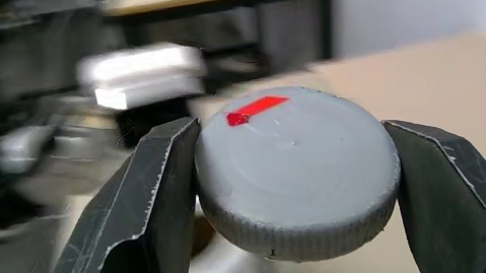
> the grey lid, width
(1) 3 centimeters
(2) 2 centimeters
(3) 7 centimeters
(4) 4 centimeters
4
> Tell me how far into the scene the grey lid sits, measured from the camera.
(1) 21 centimeters
(2) 32 centimeters
(3) 9 centimeters
(4) 13 centimeters
3
